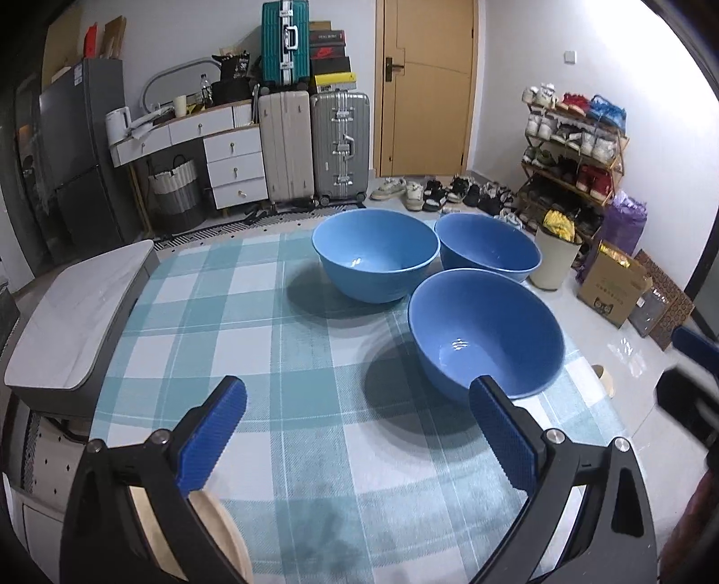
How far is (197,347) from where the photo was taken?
317 mm

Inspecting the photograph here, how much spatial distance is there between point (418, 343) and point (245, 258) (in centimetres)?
36.7

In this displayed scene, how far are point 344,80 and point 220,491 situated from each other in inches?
73.34

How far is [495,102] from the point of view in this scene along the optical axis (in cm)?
167.8

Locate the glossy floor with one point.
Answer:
[629,355]

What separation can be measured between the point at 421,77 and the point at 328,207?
4.540 ft

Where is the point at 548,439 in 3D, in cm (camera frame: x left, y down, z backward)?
(-5.8, 4.3, -6.1)

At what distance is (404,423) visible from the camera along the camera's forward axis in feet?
0.831

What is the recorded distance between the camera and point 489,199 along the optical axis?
1.658 m

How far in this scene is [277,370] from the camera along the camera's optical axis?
0.298 metres

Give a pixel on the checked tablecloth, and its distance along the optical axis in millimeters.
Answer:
[270,360], 310 millimeters

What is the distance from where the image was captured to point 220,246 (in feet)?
1.649

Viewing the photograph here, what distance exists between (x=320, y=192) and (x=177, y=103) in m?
1.098

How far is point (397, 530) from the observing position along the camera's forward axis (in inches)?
6.77

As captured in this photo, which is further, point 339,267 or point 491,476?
point 339,267

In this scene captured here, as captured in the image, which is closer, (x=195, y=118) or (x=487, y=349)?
(x=487, y=349)

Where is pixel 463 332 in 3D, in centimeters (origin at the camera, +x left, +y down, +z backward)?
(-13.0, 4.0, -31.7)

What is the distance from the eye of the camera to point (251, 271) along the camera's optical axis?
0.439m

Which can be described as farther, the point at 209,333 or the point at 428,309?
the point at 209,333
